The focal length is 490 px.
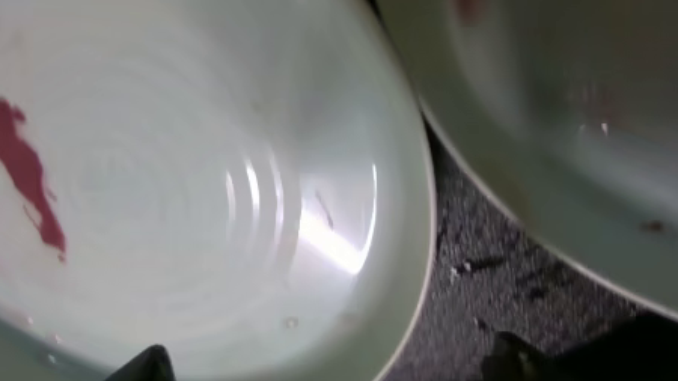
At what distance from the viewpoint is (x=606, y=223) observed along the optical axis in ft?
0.372

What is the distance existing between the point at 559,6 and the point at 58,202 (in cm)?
14.5

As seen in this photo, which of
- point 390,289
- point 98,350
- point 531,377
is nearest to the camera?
point 531,377

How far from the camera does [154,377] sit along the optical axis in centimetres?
8.4

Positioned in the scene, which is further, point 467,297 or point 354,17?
point 467,297

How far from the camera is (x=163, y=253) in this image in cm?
14.8

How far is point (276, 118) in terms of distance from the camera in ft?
0.406

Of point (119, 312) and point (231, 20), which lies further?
point (119, 312)

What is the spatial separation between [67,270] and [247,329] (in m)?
0.063

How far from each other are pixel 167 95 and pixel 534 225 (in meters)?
0.094

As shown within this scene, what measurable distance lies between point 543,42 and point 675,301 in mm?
63

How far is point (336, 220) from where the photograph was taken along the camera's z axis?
0.133 meters

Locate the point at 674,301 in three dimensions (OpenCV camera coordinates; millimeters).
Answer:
(72, 24, 107)

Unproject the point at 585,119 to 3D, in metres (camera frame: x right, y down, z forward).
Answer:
(0.055, -0.016, 0.111)

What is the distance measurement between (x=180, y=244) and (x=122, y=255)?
0.021 m

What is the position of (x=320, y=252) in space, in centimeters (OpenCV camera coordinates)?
(-0.5, 1.8, 13.8)

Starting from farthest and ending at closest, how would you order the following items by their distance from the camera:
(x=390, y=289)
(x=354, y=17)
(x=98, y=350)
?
1. (x=98, y=350)
2. (x=390, y=289)
3. (x=354, y=17)

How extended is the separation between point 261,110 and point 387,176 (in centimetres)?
3.6

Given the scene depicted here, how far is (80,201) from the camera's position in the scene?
0.144 metres

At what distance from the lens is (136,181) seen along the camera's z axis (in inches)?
5.46

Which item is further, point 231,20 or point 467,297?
point 467,297

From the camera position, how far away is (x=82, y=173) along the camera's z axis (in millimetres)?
140

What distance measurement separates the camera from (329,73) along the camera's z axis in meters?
0.116
